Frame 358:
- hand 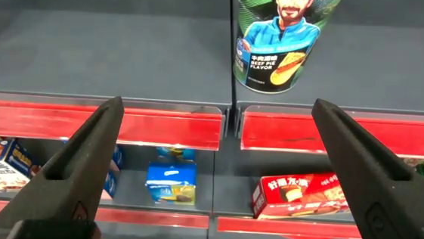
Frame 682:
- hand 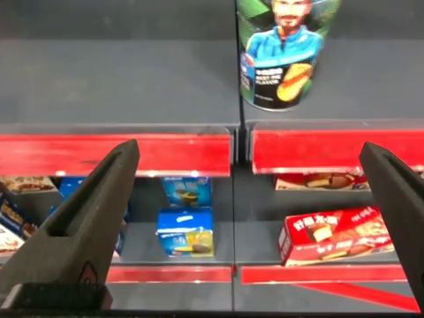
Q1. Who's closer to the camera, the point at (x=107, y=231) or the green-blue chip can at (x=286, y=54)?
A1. point at (x=107, y=231)

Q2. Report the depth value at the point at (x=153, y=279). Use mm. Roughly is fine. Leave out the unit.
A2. 574

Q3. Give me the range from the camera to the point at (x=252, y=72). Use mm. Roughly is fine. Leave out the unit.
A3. 237

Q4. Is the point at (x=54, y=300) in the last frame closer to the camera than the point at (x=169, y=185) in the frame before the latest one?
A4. yes

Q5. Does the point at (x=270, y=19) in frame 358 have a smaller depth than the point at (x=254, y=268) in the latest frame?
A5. yes

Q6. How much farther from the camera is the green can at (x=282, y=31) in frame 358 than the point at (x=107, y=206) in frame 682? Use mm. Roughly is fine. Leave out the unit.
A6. 92

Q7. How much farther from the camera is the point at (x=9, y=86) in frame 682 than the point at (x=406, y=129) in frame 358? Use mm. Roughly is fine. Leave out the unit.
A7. 78

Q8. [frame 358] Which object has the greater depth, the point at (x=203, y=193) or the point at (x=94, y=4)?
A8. point at (x=203, y=193)

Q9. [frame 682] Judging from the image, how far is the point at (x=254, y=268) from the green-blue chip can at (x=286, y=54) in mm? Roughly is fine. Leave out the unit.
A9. 447

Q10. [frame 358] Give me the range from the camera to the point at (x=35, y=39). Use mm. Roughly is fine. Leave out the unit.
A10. 283

